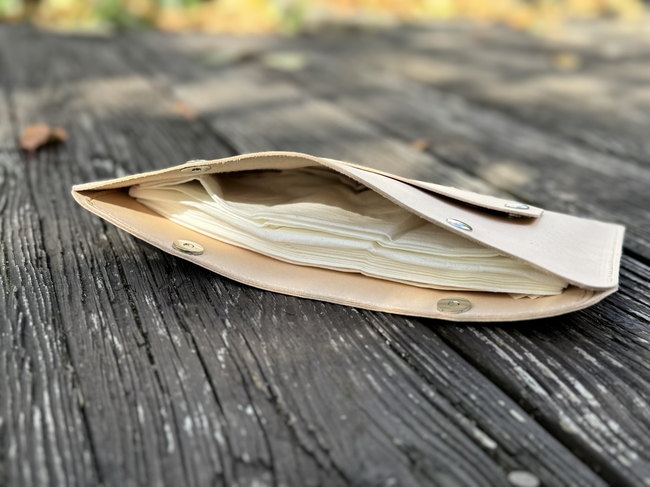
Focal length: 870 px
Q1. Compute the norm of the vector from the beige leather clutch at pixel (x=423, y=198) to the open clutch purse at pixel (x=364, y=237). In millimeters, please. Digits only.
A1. 30

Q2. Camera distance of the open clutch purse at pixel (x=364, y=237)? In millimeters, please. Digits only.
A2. 333

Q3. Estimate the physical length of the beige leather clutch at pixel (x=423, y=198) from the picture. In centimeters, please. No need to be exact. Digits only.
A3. 21

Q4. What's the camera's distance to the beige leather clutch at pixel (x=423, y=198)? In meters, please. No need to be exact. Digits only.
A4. 0.32

